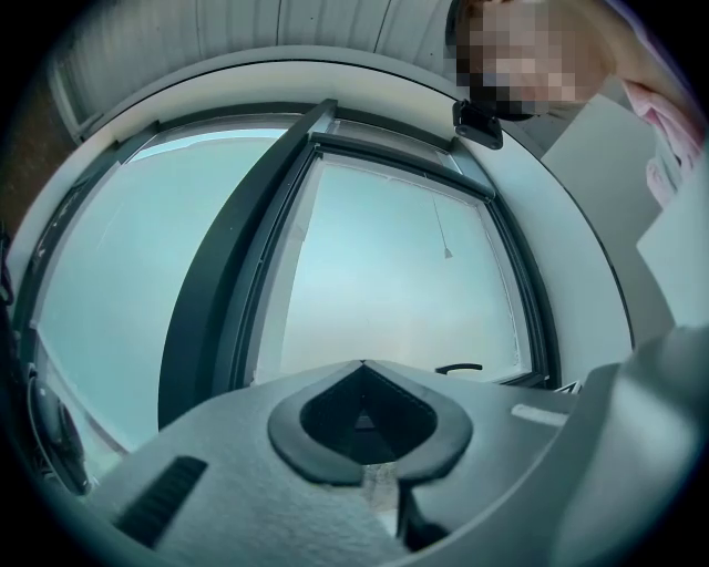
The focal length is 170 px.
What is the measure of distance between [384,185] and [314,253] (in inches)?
15.82

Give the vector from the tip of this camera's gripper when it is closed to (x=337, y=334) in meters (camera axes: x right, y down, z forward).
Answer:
(-0.052, 0.059, 0.233)

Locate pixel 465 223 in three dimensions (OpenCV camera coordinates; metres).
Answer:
(0.444, -0.244, 0.604)

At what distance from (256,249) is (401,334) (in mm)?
356

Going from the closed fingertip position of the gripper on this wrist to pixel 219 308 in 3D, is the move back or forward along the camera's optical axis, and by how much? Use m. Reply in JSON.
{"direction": "forward", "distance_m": 0.114}

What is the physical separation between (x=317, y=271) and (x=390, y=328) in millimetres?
215

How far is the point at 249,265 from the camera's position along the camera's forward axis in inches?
10.84

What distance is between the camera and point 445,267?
48.0 cm

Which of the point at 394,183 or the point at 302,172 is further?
the point at 394,183

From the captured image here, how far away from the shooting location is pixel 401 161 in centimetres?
53.1

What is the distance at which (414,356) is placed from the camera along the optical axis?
0.355 meters

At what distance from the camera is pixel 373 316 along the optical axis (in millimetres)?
375

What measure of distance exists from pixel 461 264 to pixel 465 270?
2.6 centimetres

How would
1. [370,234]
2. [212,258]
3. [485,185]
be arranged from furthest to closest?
1. [485,185]
2. [370,234]
3. [212,258]

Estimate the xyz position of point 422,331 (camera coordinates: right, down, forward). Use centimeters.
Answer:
(15.5, 12.1, 38.2)

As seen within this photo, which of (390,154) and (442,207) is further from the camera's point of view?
(442,207)

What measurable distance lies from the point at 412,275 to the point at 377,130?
3.560ft

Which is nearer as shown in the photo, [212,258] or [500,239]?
[212,258]

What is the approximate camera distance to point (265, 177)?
331 mm

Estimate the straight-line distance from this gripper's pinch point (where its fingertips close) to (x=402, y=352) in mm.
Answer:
280

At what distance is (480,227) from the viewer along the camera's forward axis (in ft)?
2.044

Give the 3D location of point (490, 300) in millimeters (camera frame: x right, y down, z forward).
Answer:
(438, 63, 473)

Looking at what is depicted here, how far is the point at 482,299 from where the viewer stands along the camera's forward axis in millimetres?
466

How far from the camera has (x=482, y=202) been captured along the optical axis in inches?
24.69

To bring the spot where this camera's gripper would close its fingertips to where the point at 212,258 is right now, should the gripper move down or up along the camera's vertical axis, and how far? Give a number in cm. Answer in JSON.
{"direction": "up", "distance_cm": 9.4}

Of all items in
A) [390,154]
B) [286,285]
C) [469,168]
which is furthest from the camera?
[469,168]

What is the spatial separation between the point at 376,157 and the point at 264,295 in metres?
0.577
